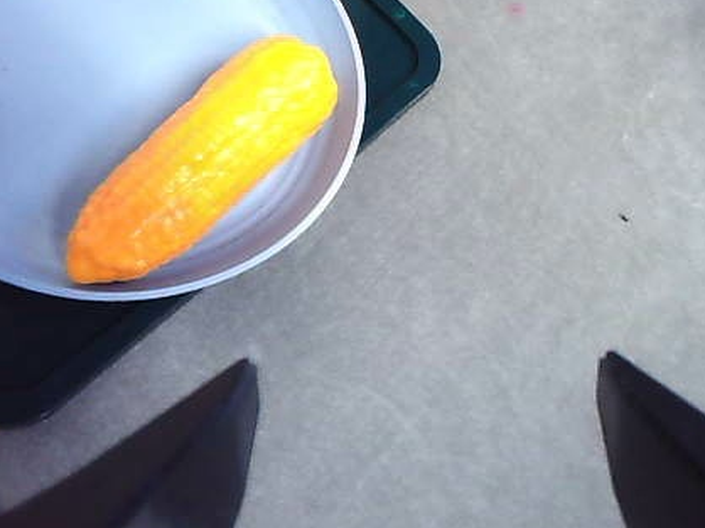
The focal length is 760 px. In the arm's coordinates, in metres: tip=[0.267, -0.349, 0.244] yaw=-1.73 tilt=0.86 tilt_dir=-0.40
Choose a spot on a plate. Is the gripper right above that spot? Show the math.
Plate: at (32, 9)
Where the gripper would land: (291, 504)
Offset right in the picture ≈ -0.130 m
Offset up in the picture ≈ 0.194 m
Picture right, in the arm's axes = (cos(yaw), sin(yaw)) = (cos(-1.73), sin(-1.73)) = (-0.159, -0.987)
Picture up, in the arm's axes = (-sin(yaw), cos(yaw)) = (0.987, -0.159)
Move = offset right × picture right + offset up × picture up = -0.130 × (-0.159, -0.987) + 0.194 × (0.987, -0.159) = (0.212, 0.097) m
Target = tip + move = (0.267, -0.349) + (0.212, 0.097) = (0.479, -0.252) m
Length of the move = √(0.212² + 0.097²) = 0.233 m
Lined up (within 0.02 m)? 0.233 ≥ 0.02, so no
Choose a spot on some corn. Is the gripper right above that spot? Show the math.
Corn: at (203, 161)
Where the gripper would land: (291, 504)
Offset right in the picture ≈ -0.050 m
Offset up in the picture ≈ 0.115 m
Picture right, in the arm's axes = (cos(yaw), sin(yaw)) = (cos(-1.73), sin(-1.73)) = (-0.159, -0.987)
Picture up, in the arm's axes = (-sin(yaw), cos(yaw)) = (0.987, -0.159)
Move = offset right × picture right + offset up × picture up = -0.050 × (-0.159, -0.987) + 0.115 × (0.987, -0.159) = (0.121, 0.031) m
Target = tip + move = (0.267, -0.349) + (0.121, 0.031) = (0.388, -0.318) m
Length of the move = √(0.121² + 0.031²) = 0.125 m
Lined up (within 0.02 m)? 0.125 ≥ 0.02, so no
